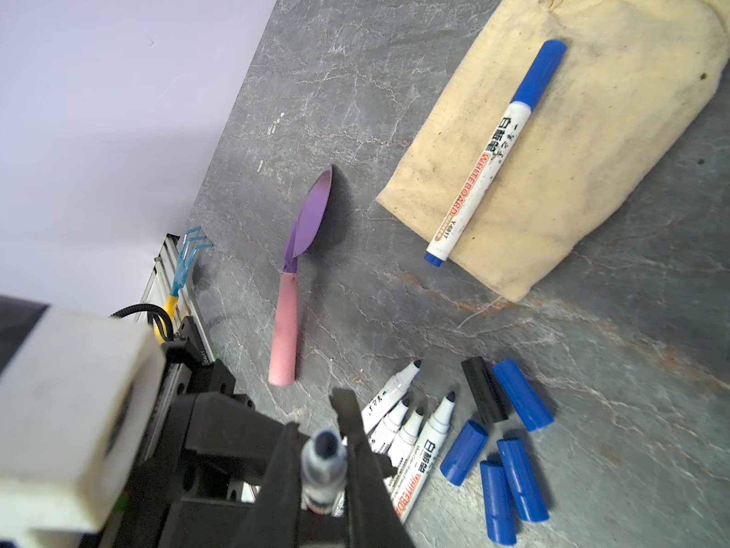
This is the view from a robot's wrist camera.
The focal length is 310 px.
Does the direction the gripper faces take it within 0.05 m of the blue pen cap @ column 462, row 455?
1: No
2: Yes

1

Along the approach axis only, how far from the fingertips to the purple trowel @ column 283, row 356?
1: 0.16 m
2: 0.41 m
3: 0.26 m
4: 0.66 m

1

Where does the purple trowel sit, left or right, with respect to the gripper?
1: left
2: right

1

